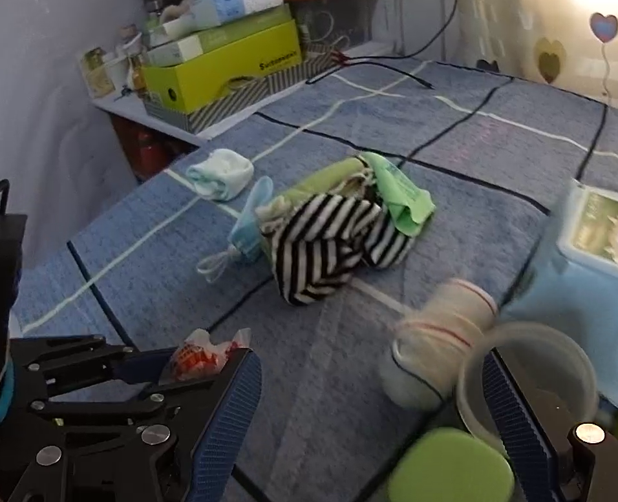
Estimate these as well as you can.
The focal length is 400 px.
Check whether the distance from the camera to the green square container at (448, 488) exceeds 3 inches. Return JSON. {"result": true}
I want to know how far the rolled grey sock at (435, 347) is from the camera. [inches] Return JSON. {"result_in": 7.9}
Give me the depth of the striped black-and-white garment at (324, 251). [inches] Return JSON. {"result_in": 11.1}
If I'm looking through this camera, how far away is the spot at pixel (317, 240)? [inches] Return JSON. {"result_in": 11.2}
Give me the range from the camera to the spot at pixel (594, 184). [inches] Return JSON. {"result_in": 12.6}
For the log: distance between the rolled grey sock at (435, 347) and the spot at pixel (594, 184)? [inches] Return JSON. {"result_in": 10.9}
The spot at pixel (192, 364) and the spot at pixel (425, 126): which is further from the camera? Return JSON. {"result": "spot at pixel (425, 126)"}
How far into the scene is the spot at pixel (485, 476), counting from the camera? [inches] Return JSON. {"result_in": 5.2}
